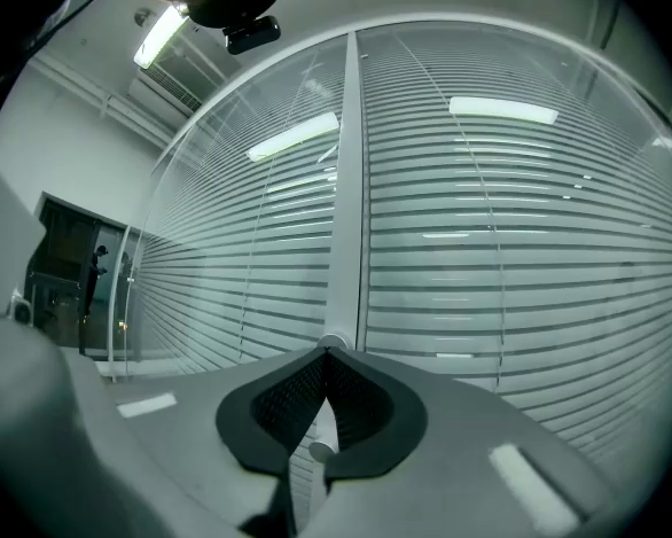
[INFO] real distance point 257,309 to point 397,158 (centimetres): 30
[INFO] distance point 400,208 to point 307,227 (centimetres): 13
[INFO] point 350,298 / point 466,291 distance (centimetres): 12
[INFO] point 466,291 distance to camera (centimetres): 15
